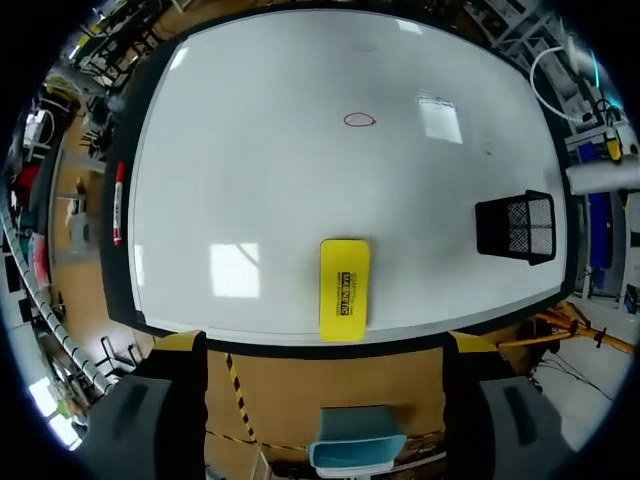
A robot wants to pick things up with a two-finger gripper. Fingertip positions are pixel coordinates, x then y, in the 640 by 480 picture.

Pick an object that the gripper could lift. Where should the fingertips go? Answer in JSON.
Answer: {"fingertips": [[311, 289], [373, 289]]}

